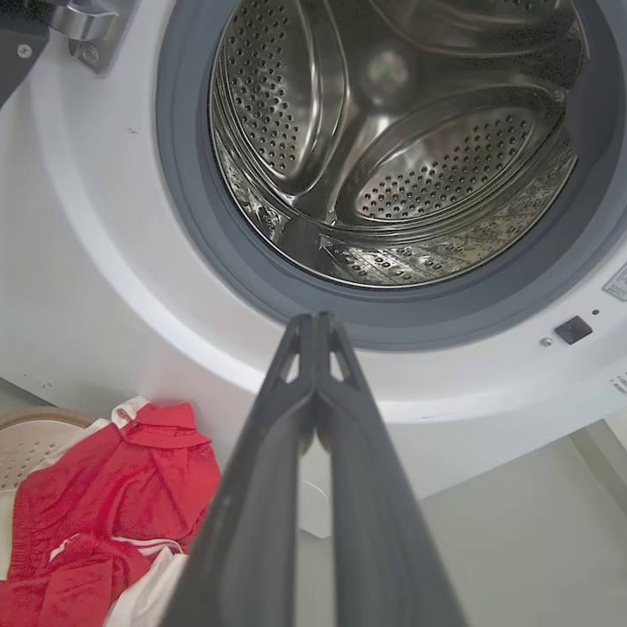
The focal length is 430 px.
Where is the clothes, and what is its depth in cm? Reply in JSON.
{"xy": [106, 506], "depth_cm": 41.4}
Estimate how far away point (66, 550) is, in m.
0.39
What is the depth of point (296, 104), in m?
0.65
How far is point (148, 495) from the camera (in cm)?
42.4
